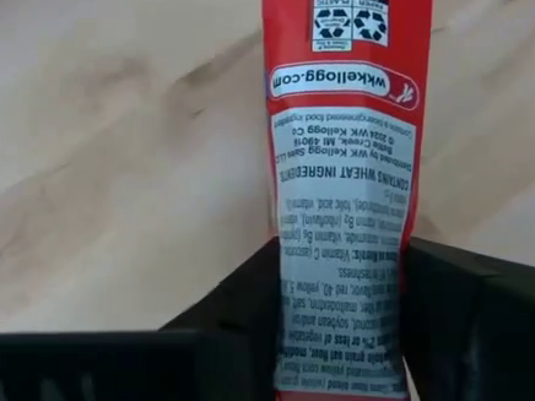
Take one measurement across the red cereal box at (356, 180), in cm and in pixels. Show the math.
True size ≈ 3.3 cm
Edges: (275, 180), (417, 180)
Apparent size = 417 - 275 = 142 px
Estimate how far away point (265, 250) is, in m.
0.092
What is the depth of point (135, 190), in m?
0.173
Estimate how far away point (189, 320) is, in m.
0.062
